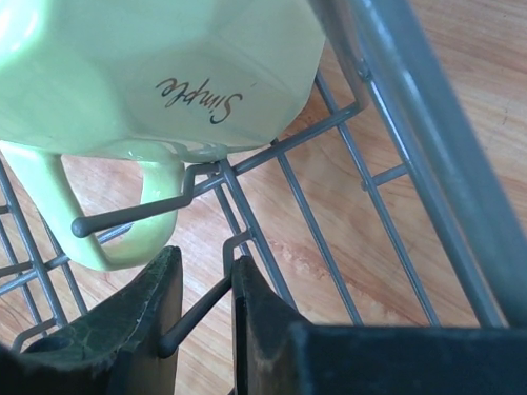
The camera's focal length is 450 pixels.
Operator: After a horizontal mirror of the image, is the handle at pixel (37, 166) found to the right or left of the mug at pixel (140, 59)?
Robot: right
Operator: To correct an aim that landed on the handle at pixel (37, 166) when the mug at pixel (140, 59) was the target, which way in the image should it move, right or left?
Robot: right
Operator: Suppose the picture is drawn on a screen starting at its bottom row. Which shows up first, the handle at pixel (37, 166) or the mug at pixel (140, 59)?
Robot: the handle
